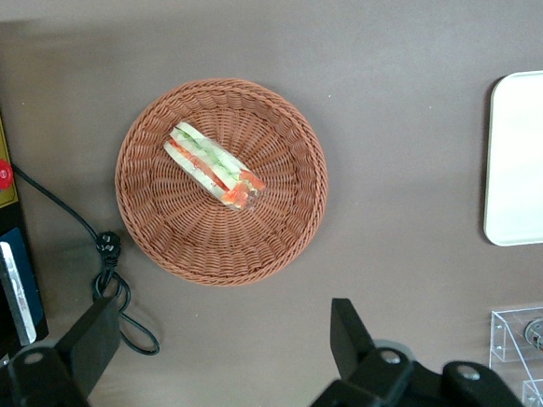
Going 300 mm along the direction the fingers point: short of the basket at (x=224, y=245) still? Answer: Yes
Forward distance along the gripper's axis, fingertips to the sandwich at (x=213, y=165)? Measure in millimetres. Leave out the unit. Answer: 287
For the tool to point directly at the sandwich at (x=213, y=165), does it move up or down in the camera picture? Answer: up
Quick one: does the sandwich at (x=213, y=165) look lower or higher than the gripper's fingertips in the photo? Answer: Higher
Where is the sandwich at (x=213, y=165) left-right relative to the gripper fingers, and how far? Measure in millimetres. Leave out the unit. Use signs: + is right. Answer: -36
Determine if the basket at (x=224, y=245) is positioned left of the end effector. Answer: Yes
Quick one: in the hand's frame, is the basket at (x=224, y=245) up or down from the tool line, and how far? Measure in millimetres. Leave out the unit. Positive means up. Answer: -102
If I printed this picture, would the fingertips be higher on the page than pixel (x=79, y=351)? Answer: Yes
